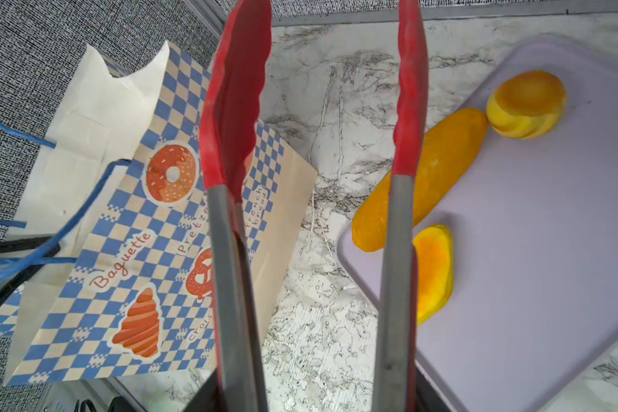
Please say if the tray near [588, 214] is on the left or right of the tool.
right

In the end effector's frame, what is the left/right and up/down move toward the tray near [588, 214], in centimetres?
right: 28.7 centimetres and down: 6.1 centimetres

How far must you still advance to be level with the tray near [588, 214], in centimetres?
approx. 21.5 centimetres

